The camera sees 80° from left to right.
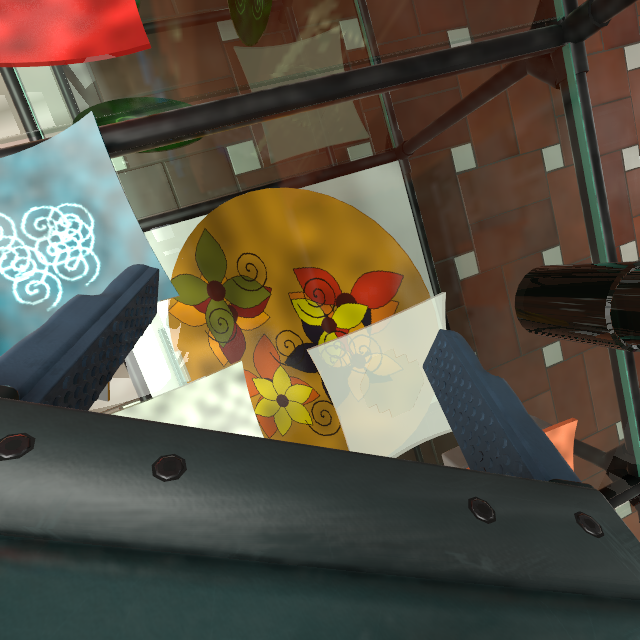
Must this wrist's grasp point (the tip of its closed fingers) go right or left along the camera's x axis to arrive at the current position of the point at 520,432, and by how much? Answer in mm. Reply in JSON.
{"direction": "right", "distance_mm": 63}

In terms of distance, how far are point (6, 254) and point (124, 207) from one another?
6.0 centimetres

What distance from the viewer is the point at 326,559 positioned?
5.0cm

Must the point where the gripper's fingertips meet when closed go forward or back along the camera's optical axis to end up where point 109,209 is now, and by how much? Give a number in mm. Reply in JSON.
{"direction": "forward", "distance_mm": 46}

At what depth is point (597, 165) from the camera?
29.3 centimetres

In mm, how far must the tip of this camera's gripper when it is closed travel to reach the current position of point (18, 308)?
146

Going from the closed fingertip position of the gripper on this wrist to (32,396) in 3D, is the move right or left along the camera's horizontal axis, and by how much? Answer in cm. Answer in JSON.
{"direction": "left", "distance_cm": 5.0}

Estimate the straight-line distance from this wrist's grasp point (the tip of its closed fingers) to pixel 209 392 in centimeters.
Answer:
10.6

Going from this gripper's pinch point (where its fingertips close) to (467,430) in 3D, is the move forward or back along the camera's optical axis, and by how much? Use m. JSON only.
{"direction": "back", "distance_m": 0.029}

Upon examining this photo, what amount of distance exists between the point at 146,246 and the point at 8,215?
2.58 inches

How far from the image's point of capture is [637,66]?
3.348 feet

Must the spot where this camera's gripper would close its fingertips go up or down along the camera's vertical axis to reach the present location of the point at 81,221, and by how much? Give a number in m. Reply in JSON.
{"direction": "up", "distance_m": 0.051}

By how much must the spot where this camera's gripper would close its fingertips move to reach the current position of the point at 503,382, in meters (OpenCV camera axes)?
(0.069, 0.021, -0.024)

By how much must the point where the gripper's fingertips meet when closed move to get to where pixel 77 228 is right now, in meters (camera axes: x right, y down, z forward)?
(-0.118, -0.048, 0.043)

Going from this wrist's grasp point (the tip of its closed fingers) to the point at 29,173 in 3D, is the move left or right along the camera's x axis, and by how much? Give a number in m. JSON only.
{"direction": "left", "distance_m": 0.138}

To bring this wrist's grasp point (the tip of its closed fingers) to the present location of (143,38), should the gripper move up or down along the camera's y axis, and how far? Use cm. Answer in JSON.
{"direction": "up", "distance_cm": 13.3}

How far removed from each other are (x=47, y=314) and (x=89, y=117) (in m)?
0.100

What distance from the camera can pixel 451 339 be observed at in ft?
0.491

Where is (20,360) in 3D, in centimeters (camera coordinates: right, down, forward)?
(-6.5, 0.9, 8.2)

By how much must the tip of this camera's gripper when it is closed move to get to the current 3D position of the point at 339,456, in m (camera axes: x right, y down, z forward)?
(0.010, 0.023, -0.087)
